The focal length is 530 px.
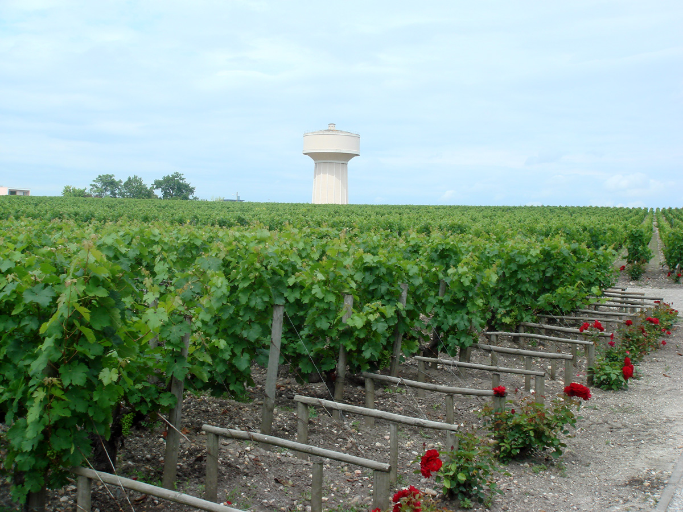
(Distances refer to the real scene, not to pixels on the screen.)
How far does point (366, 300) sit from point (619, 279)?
16150mm

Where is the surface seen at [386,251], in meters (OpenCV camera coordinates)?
(0.62, -0.06, 7.36)

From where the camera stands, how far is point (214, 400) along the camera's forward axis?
618 cm

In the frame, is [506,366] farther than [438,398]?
Yes

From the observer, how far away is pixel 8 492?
4223mm

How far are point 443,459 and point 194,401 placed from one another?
2.95 metres

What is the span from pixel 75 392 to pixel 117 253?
10.2 feet

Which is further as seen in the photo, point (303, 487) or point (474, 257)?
point (474, 257)

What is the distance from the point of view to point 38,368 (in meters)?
3.25

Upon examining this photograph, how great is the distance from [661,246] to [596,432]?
3122 cm

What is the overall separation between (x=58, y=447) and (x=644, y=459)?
539cm

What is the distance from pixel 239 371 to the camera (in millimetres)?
5621

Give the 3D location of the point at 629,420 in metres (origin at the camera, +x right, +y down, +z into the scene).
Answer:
(3.55, 2.03, 6.53)

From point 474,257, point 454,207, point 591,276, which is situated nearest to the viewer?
point 474,257

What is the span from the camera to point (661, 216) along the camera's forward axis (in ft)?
197

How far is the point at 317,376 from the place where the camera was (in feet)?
22.8

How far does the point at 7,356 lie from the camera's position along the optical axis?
11.8ft

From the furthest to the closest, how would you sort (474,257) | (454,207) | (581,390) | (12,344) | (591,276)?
(454,207)
(591,276)
(474,257)
(581,390)
(12,344)

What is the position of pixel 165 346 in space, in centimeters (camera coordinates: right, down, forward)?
(-149, 77, 450)

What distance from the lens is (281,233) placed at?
316 inches

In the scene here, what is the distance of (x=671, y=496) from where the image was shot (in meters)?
4.61

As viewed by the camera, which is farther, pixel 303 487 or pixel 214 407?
pixel 214 407

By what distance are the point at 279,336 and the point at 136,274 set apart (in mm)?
3672
